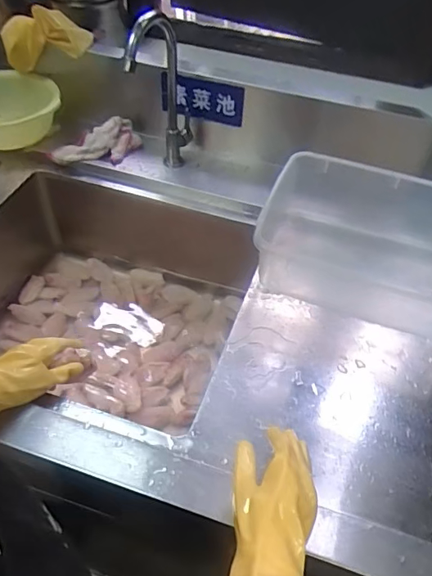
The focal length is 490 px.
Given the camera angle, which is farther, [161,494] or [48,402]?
[48,402]

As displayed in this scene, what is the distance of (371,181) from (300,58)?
497mm

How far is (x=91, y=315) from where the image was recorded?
1028 millimetres

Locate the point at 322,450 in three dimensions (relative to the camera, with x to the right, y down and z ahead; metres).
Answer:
(0.139, 0.212, 0.620)

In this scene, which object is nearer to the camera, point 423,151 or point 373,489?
point 373,489

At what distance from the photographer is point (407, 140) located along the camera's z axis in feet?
3.00

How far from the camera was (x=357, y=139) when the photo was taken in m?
0.93

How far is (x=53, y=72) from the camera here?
1.14 m

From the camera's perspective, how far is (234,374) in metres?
0.69

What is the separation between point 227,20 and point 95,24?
324mm

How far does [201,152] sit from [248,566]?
837mm

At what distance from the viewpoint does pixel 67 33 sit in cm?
103.6

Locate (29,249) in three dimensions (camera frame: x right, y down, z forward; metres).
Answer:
(-0.424, -0.085, 1.123)

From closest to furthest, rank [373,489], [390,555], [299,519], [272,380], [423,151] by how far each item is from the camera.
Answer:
1. [299,519]
2. [390,555]
3. [373,489]
4. [272,380]
5. [423,151]

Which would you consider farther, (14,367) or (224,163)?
(224,163)

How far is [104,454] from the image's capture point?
0.58 m

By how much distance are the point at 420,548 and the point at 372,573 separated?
6.5 cm

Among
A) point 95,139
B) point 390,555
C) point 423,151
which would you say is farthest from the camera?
point 95,139

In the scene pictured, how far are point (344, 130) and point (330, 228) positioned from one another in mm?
184

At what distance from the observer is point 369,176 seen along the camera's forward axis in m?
0.83

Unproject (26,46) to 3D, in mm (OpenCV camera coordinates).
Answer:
(-423, -536, 1141)

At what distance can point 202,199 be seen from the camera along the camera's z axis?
0.95 meters

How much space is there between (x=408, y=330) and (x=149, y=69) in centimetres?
68.6
